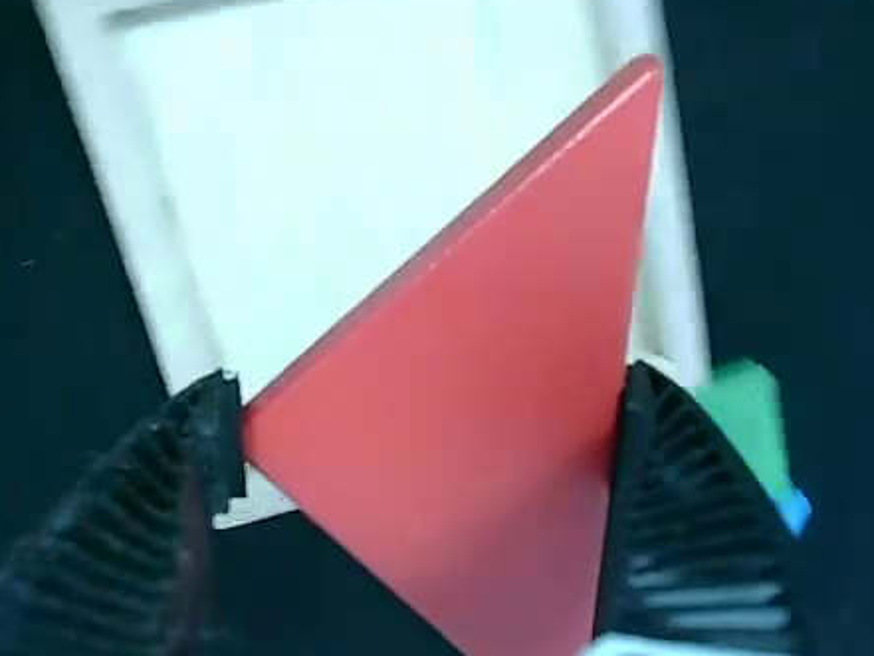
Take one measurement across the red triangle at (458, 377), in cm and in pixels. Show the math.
Real span ≈ 4.5 cm
Edges: (301, 356), (619, 399)
Apparent span = √((619 − 301)² + (399 − 356)²) = 321 px
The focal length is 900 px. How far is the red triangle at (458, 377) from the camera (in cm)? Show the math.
Distance from the camera = focal length × real span ÷ apparent span = 900 × 4.5 ÷ 321 = 12.6 cm
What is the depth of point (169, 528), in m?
0.10
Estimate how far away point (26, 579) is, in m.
0.09
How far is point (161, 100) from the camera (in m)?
0.18
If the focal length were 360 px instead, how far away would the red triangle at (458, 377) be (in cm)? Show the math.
Distance from the camera = focal length × real span ÷ apparent span = 360 × 4.5 ÷ 321 = 5.0 cm
